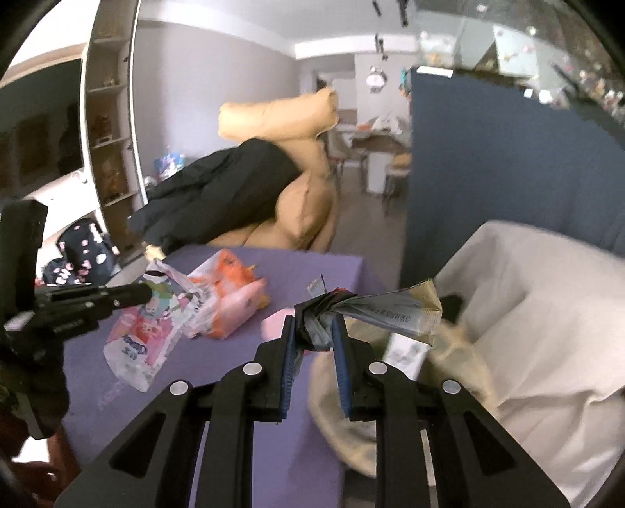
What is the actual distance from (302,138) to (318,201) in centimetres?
60.3

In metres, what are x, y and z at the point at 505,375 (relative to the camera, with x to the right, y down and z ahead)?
(0.250, 0.146, 0.213)

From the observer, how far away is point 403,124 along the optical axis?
2524mm

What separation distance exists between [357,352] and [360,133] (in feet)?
9.676

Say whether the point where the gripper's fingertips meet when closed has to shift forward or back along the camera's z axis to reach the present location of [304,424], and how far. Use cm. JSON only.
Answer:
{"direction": "forward", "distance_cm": 8.2}

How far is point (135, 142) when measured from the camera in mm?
1373

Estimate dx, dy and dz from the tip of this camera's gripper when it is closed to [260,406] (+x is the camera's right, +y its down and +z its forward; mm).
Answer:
(-17, 7, -66)

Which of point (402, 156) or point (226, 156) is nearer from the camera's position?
point (226, 156)

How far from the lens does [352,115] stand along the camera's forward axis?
4.121 m

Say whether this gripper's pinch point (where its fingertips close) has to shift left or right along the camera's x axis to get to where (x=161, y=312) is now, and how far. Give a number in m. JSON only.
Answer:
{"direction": "left", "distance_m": 0.123}

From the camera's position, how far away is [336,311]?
0.124m

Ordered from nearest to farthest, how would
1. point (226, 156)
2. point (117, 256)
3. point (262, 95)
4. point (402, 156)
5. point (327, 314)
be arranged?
point (327, 314), point (226, 156), point (117, 256), point (402, 156), point (262, 95)

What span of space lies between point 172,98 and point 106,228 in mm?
1473

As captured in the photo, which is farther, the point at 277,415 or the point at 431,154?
the point at 431,154

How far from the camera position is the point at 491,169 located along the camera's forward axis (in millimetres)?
335

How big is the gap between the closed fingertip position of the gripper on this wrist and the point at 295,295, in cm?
28.5

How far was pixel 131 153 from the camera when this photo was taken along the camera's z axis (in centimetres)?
142.5

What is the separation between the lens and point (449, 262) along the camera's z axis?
460 millimetres

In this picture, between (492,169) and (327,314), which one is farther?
(492,169)

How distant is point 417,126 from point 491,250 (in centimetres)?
25.5

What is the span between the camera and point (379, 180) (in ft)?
9.152

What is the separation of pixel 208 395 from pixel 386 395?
0.058 metres

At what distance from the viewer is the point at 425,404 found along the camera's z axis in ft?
0.202

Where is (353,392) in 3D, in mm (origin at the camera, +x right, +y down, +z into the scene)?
(13, 41, 68)

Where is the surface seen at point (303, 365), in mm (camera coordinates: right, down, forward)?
(-11, 126, 279)

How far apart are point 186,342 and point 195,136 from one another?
8.561ft

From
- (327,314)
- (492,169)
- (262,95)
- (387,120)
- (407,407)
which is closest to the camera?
(407,407)
